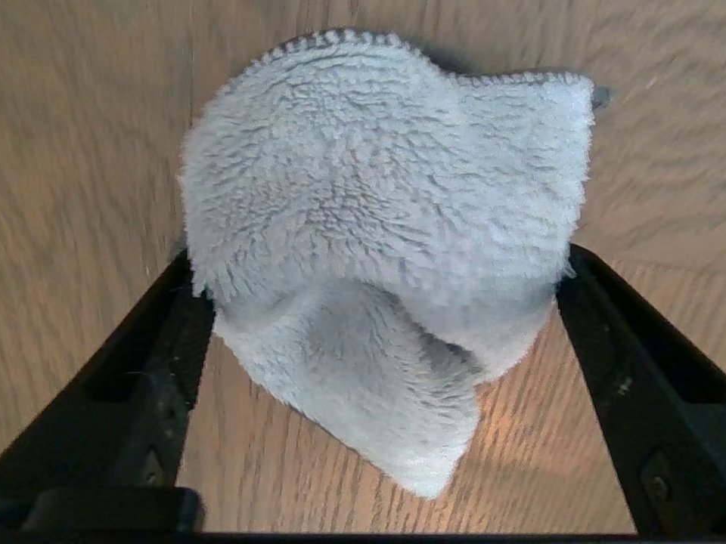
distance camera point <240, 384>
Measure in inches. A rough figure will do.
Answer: Somewhere near 8 in.
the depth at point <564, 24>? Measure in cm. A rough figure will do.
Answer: About 14 cm.
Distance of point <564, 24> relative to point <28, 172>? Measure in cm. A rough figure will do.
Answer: 18 cm or so.
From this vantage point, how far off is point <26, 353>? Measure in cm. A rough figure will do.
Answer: Roughly 19 cm from the viewpoint.
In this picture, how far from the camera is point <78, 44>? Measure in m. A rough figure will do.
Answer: Somewhere near 0.15 m.
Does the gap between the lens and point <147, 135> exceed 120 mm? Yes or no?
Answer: yes
